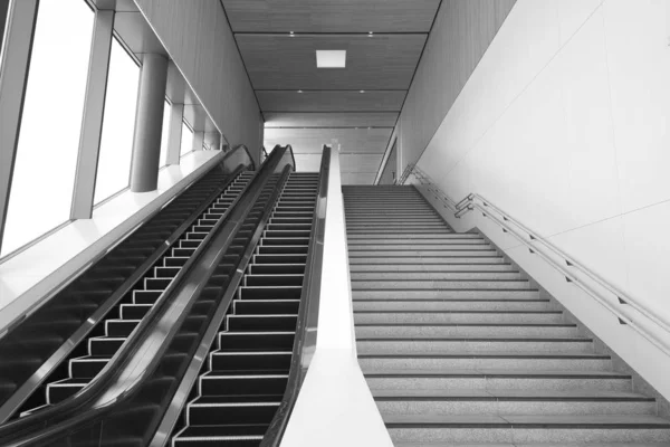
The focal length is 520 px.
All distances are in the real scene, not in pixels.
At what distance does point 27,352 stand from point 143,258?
7.75 ft

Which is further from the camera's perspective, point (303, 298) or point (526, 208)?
point (526, 208)

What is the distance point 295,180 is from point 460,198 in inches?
145

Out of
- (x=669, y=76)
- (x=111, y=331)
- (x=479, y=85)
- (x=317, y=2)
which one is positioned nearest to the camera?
(x=669, y=76)

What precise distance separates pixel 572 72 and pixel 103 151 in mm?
6188

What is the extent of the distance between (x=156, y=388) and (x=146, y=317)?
450 millimetres

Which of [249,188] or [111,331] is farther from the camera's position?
[249,188]

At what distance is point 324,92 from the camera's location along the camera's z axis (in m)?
16.2

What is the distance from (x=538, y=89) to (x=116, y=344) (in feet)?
17.9

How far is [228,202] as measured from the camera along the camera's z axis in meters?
9.61

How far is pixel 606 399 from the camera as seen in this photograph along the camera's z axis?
4.04 metres

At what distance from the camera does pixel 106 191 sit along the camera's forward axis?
24.6 feet

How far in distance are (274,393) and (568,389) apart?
2441mm

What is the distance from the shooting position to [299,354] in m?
3.31

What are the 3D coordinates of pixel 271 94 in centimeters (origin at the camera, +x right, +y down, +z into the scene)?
(-201, -410, 1650)

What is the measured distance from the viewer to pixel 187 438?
3195mm

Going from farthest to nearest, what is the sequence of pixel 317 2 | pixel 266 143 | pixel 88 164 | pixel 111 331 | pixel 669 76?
pixel 266 143, pixel 317 2, pixel 88 164, pixel 111 331, pixel 669 76

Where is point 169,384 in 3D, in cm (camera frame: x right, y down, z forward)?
(-110, 107, 345)

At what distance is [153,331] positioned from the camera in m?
3.30

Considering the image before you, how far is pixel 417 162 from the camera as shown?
1440 cm

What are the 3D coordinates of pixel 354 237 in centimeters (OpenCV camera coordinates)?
(31, 22, 831)

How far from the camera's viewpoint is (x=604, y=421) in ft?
12.3

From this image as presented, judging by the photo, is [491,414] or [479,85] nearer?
[491,414]
